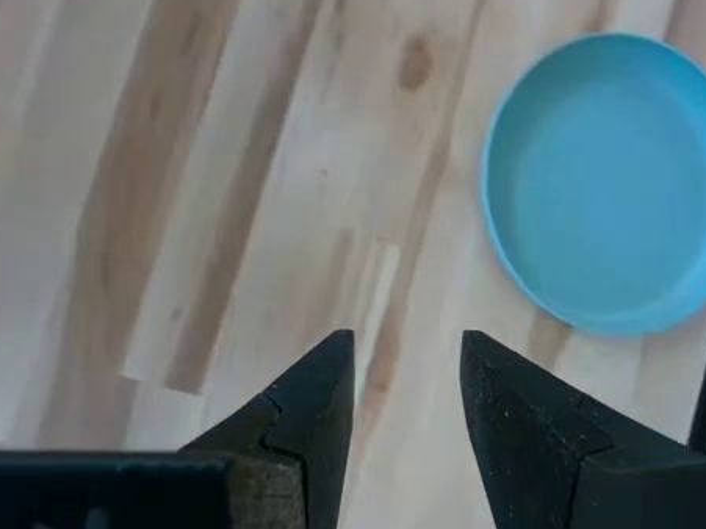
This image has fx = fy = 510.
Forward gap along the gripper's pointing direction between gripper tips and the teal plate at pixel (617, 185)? Around 23.2 cm.
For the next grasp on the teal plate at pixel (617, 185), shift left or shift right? Right.
